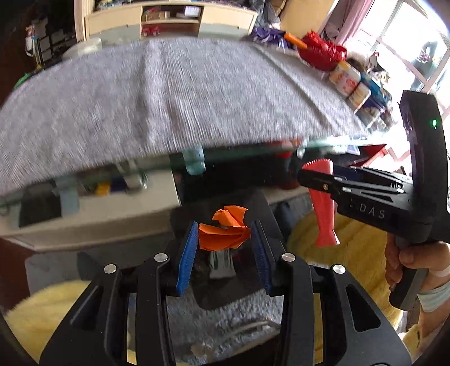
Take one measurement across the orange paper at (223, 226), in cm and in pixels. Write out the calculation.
Real size: about 3.1 cm
Edges: (221, 209), (226, 248)
Size in the image = sqrt((226 - 221)^2 + (248 - 209)^2) = 39 px
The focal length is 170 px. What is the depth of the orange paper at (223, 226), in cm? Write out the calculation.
Depth = focal length * real size / size in the image = 170 * 3.1 / 39 = 13.5 cm
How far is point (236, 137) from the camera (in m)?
0.194
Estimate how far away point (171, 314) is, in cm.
36.6
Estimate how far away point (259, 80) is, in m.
0.287
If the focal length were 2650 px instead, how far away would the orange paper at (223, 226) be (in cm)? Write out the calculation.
Depth = focal length * real size / size in the image = 2650 * 3.1 / 39 = 210.6 cm
